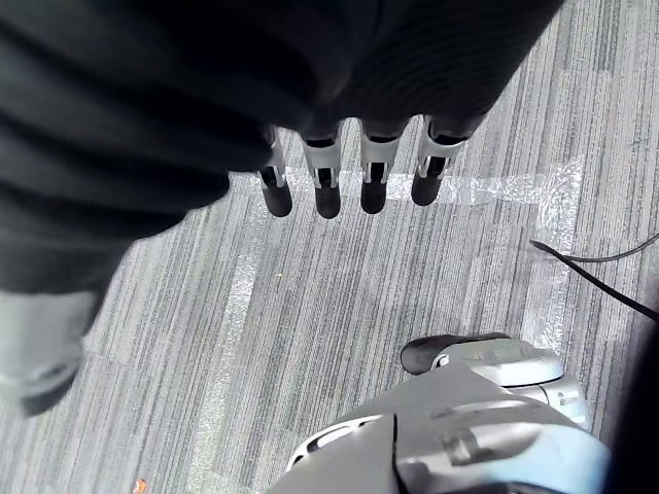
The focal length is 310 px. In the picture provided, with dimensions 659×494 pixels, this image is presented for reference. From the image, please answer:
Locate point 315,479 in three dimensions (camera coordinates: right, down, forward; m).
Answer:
(-0.002, 0.065, 0.092)

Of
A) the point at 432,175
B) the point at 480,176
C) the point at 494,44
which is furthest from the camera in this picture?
the point at 480,176

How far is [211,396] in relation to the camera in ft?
2.092

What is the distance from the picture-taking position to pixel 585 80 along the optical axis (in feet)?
1.797

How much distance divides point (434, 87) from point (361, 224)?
1.774ft

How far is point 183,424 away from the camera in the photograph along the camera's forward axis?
0.644m

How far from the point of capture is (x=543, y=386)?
0.229m

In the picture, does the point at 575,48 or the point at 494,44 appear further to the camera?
the point at 575,48

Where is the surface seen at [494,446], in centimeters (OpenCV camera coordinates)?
(4.7, 5.1, 8.5)

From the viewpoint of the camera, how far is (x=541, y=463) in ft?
0.258

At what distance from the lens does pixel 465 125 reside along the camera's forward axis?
9.4 cm

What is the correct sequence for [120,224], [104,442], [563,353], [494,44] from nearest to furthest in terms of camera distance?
1. [494,44]
2. [120,224]
3. [563,353]
4. [104,442]

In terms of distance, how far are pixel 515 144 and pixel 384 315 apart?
39.3 cm

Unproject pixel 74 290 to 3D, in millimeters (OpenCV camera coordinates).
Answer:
(-94, 12, 119)

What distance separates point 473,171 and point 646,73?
0.331m

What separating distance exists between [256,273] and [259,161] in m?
0.584

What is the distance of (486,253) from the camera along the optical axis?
0.553 m

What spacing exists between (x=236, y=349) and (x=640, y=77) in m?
0.894

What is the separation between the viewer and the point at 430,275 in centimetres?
56.9

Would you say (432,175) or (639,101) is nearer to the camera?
(432,175)

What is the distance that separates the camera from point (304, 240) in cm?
63.6

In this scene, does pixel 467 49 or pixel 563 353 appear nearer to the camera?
pixel 467 49

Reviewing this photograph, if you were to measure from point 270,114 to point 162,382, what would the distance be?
2.462ft
